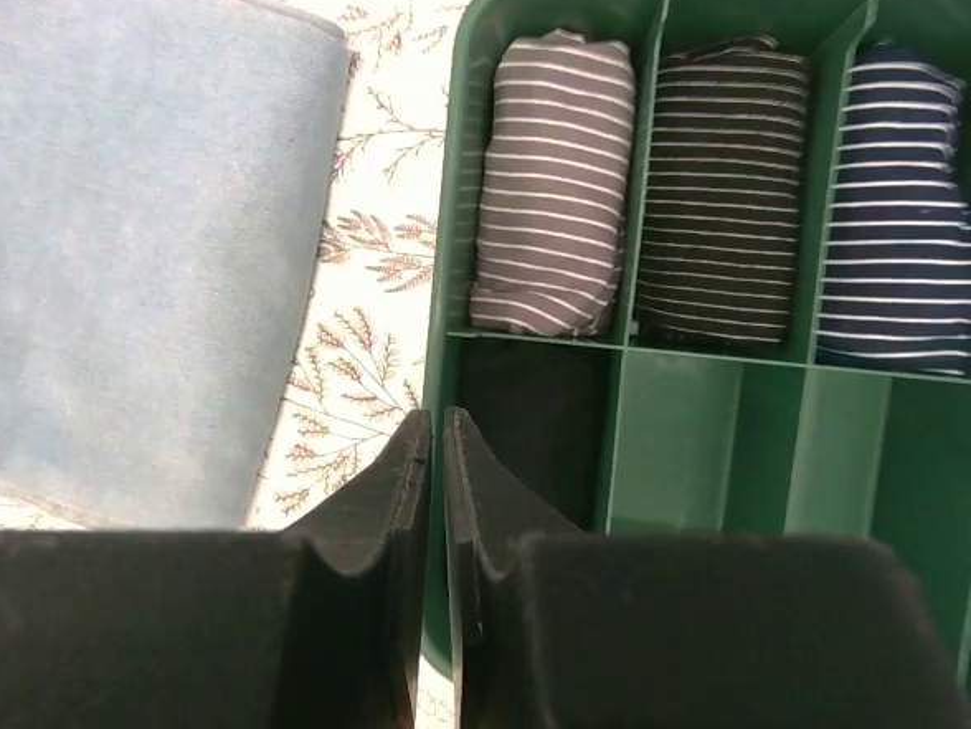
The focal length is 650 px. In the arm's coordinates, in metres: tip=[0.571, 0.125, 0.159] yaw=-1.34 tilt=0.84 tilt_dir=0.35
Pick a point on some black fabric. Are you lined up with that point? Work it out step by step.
Black fabric: at (535, 397)
Where the gripper would land if lowered straight down: (479, 376)
Error right in the picture ≈ 0.022 m
Error up in the picture ≈ -0.009 m
Picture right, in the arm's axes = (cos(yaw), sin(yaw)) = (cos(-1.34), sin(-1.34)) = (0.229, -0.973)
Picture up, in the arm's axes = (-sin(yaw), cos(yaw)) = (0.973, 0.229)
Move = error right × picture right + error up × picture up = 0.022 × (0.229, -0.973) + (-0.009) × (0.973, 0.229) = (-0.004, -0.023) m
Goal = tip + move = (0.571, 0.125) + (-0.004, -0.023) = (0.567, 0.102) m
Length of the move = √((-0.004)² + (-0.023)²) = 0.023 m
Lined up (within 0.02 m)? 0.023 ≥ 0.02, so no
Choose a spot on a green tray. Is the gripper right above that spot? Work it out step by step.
Green tray: at (785, 443)
Where the gripper would land if lowered straight down: (479, 376)
Error right in the picture ≈ 0.108 m
Error up in the picture ≈ -0.020 m
Picture right, in the arm's axes = (cos(yaw), sin(yaw)) = (cos(-1.34), sin(-1.34)) = (0.229, -0.973)
Picture up, in the arm's axes = (-sin(yaw), cos(yaw)) = (0.973, 0.229)
Move = error right × picture right + error up × picture up = 0.108 × (0.229, -0.973) + (-0.020) × (0.973, 0.229) = (0.005, -0.110) m
Goal = tip + move = (0.571, 0.125) + (0.005, -0.110) = (0.576, 0.015) m
Length of the move = √(0.005² + (-0.110)²) = 0.110 m
Lined up (within 0.02 m)? 0.110 ≥ 0.02, so no
